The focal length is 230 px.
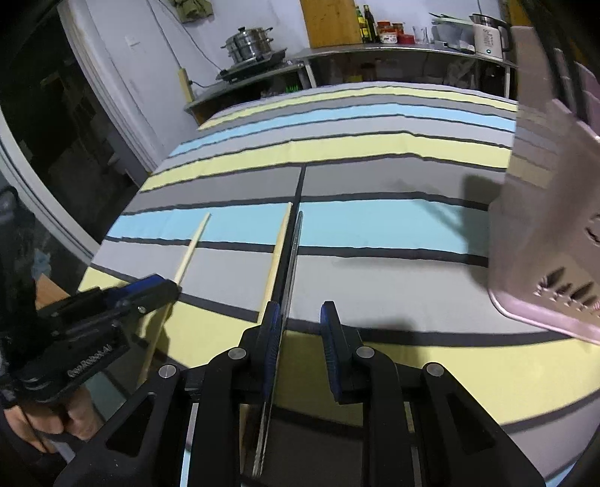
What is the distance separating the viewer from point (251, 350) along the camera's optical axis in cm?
7.9

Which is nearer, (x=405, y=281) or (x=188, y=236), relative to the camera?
(x=405, y=281)

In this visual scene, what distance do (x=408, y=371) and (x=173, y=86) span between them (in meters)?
1.472

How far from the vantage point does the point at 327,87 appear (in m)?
0.380

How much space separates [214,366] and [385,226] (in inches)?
5.15

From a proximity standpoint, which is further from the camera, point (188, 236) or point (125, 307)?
point (188, 236)

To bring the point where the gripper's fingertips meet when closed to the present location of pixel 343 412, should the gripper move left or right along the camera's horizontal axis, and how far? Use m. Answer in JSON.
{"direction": "right", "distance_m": 0.021}

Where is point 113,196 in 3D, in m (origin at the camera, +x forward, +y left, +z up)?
(2.331, 2.521, 0.751)

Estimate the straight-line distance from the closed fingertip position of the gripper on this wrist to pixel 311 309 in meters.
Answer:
0.007

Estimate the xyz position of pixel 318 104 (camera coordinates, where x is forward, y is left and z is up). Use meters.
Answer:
(0.321, -0.033, 0.238)

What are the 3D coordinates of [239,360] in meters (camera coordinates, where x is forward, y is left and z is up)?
(0.071, 0.020, -0.037)

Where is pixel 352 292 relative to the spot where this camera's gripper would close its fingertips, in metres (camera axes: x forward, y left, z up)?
(-0.001, -0.030, 0.013)

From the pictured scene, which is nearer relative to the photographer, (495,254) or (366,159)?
(495,254)

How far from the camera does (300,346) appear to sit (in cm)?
11.9

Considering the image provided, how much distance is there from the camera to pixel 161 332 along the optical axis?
6.00 inches

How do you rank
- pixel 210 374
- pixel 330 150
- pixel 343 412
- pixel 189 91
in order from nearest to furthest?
pixel 210 374 < pixel 343 412 < pixel 330 150 < pixel 189 91

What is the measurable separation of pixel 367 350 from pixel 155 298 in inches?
5.77

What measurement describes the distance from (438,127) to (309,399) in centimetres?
28.5

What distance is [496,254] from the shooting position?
10.3 cm

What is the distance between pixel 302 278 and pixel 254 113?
386 millimetres

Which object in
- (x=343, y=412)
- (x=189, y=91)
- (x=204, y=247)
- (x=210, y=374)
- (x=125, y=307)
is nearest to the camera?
(x=210, y=374)

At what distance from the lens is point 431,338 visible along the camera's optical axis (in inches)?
3.88

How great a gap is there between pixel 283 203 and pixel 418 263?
118 mm

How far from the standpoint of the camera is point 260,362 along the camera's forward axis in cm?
7.3

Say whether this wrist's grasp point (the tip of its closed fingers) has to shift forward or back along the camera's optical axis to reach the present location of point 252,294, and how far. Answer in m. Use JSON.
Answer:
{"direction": "forward", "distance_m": 0.019}

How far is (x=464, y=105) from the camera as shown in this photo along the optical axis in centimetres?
23.0

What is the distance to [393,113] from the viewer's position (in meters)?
0.242
